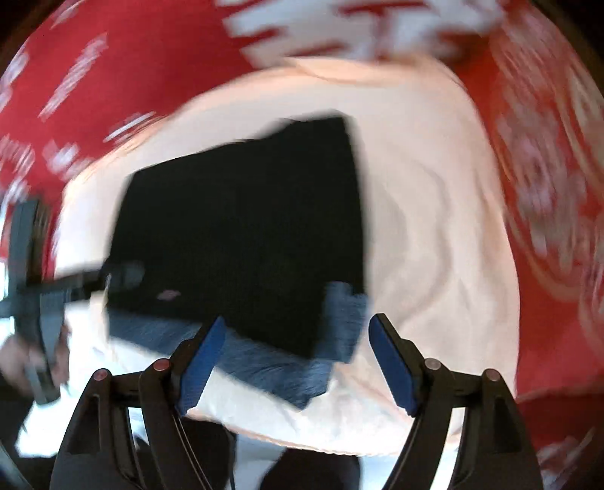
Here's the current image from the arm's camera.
Taking depth into account, what's the distance between the spot at x=144, y=155 and the spot at x=273, y=176?
A: 54.2 cm
B: 27.4 cm
C: 13.9 cm
-> B: 27.4 cm
Out of the spot at x=417, y=305 and the spot at x=273, y=176, which is closer in?
A: the spot at x=273, y=176
B: the spot at x=417, y=305
-> B: the spot at x=417, y=305
What's the camera depth reading for the cream cushion seen at x=434, y=245?
A: 8.4 cm
B: 27.8 cm
C: 15.3 cm
-> C: 15.3 cm
Give me the depth of the spot at x=446, y=204.
A: 15.2 cm
B: 5.7 cm
C: 9.3 cm
D: 24.8 cm
-> A: 15.2 cm
What depth would a depth sensor at the camera report for the spot at x=207, y=216?
A: 35.4 cm
B: 14.3 cm
C: 9.1 cm
D: 22.5 cm
-> D: 22.5 cm
Out of the spot at x=144, y=155 and the spot at x=450, y=210, which is closer in?
A: the spot at x=144, y=155
B: the spot at x=450, y=210
-> B: the spot at x=450, y=210
What distance separates the cream cushion seen at x=434, y=245 from the spot at x=446, y=204?
A: 3.5 cm
B: 7.5 cm
-> A: 3.5 cm
In three-dimensional space, how far apart are the spot at x=450, y=210 and the spot at x=207, y=216?
A: 22.6 cm
B: 44.7 cm
-> A: 22.6 cm
